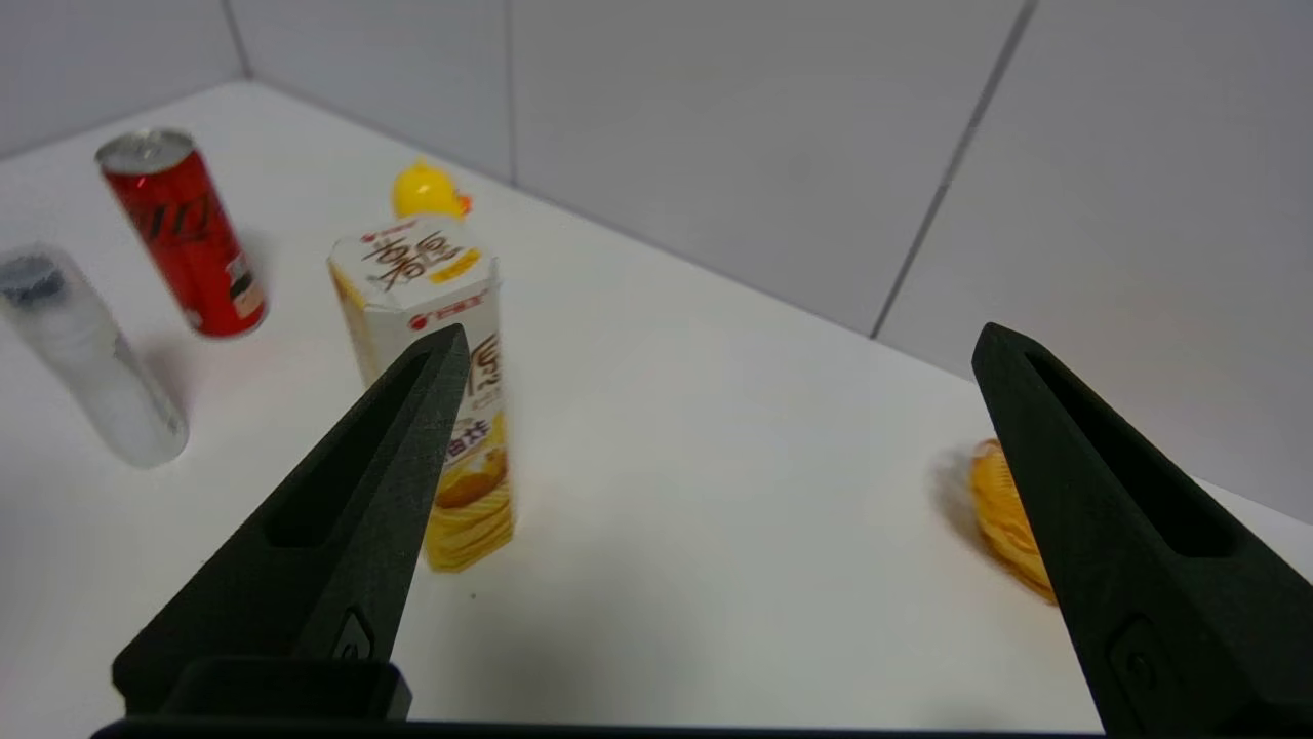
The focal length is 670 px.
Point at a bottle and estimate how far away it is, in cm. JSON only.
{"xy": [52, 306], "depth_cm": 34.5}
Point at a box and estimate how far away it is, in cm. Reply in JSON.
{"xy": [412, 270], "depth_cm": 26.9}
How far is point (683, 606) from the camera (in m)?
0.414
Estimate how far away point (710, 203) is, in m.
0.602
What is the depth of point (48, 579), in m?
0.386
